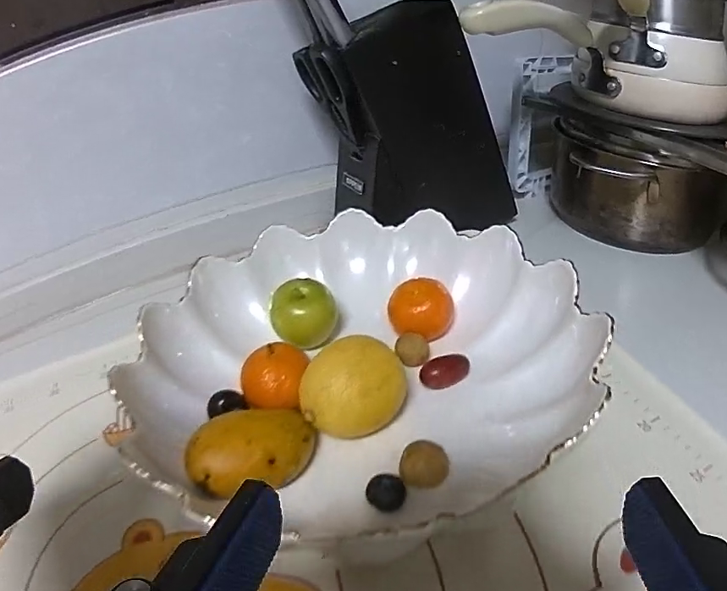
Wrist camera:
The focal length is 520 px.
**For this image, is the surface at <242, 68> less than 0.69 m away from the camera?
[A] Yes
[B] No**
[A]

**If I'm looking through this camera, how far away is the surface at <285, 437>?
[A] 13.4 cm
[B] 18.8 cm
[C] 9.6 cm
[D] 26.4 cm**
[D]

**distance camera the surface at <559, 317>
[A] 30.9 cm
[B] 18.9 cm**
[A]

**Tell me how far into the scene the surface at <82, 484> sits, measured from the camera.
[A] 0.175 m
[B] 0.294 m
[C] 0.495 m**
[B]

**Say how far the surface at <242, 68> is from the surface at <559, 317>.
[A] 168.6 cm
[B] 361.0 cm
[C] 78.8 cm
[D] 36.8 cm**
[D]

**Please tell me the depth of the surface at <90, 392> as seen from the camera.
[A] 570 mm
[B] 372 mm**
[B]

